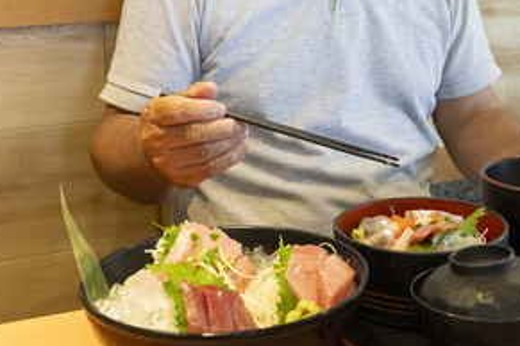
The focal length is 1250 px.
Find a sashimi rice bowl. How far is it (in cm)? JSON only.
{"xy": [227, 305], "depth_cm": 103.1}
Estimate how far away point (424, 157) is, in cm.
175.1
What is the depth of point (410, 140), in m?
1.729
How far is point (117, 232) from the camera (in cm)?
195.3
